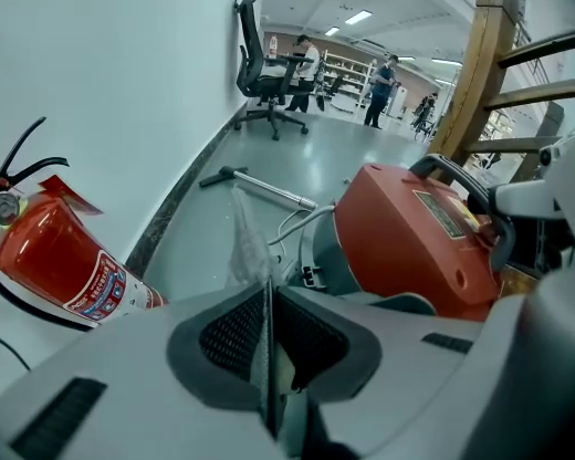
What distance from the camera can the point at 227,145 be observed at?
1.037 m

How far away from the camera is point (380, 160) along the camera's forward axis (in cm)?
135.9

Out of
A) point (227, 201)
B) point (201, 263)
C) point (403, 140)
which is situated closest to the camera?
point (201, 263)

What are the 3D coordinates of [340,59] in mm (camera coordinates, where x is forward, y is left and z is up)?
(3808, -1964, 5602)

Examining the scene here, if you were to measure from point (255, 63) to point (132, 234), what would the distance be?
1.276m

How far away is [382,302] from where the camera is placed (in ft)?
0.363

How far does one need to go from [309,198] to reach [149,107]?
2.418ft

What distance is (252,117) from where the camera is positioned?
125.5cm

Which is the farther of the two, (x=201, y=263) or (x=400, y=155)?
(x=400, y=155)

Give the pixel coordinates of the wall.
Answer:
(113,92)

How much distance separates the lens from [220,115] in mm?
940

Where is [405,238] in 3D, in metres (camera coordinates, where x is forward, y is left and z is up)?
(0.105, -0.081, -0.008)

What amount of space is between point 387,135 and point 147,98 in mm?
2998

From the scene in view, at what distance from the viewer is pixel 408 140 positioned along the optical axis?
2.359 meters

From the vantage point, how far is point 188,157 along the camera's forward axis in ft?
2.089

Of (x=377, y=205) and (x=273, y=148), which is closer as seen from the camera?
(x=377, y=205)

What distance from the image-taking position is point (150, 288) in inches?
12.89

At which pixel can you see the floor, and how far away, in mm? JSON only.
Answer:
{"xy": [198, 242], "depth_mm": 530}

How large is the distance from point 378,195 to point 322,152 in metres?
1.254
